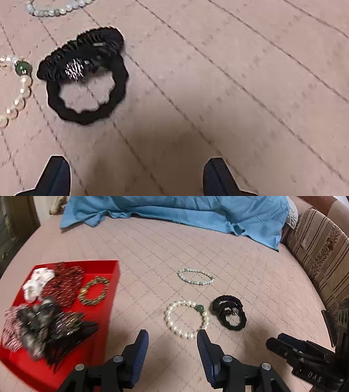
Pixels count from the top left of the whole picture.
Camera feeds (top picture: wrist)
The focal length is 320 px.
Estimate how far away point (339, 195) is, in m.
0.117
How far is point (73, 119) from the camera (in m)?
0.190
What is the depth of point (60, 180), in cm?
10.5
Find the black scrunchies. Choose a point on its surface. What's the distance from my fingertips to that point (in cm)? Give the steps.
Where the fingertips would meet: pixel (138, 168), depth ≈ 12.9 cm
Black scrunchies: pixel (88, 76), depth ≈ 20.8 cm
Ahead = object depth - fingertip depth = 20.8 - 12.9 = 7.9 cm
Right of the fingertips ≈ -3.2 cm
Down from the fingertips ≈ -3.9 cm
Total distance = √(ahead² + right² + down²) = √(7.9² + (-3.2)² + (-3.9)²) = 9.4 cm
